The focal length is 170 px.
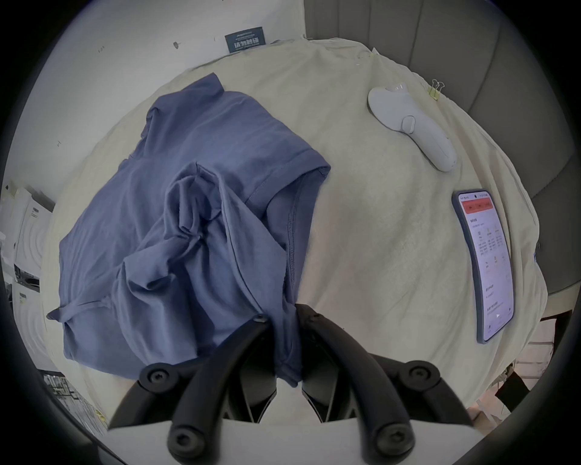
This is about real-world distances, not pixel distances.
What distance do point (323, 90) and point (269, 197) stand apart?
185 mm

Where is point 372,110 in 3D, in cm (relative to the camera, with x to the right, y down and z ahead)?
(9.6, -14.4, 15.5)

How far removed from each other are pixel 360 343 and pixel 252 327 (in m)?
0.078

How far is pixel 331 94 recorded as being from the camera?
17.5cm

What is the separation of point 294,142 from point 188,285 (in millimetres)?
147

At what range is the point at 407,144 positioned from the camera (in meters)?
0.146

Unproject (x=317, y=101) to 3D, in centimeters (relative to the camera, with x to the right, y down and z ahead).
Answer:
(3.3, -16.2, 17.1)

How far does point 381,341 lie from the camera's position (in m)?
0.097

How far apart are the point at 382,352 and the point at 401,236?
91mm

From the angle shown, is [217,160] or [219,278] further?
[217,160]

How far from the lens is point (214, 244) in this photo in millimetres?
123

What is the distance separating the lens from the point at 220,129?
6.38 inches

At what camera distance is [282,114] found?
0.552 ft

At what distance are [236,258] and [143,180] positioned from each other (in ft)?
0.622

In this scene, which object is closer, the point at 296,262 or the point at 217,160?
the point at 296,262

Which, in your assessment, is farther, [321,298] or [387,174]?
[387,174]

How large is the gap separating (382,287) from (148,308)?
19.2cm

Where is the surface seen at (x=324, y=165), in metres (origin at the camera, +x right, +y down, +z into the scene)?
(0.026, -0.054, 0.128)

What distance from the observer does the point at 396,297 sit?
10.6 cm

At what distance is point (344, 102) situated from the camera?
16.7cm

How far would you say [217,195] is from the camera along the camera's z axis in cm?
12.3
